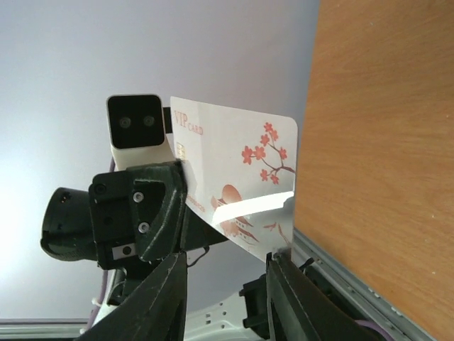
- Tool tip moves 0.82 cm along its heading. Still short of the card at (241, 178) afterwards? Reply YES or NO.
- YES
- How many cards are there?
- There is one card.
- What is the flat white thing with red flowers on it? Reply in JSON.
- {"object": "VIP card"}
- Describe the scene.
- A white card printed with red blossoms and a bird is held up in front of a black and white robotic device. Dark gripper fingers reach in from the bottom edge. There is a brown wood-look surface on the right and a pale, plain surface on the left.
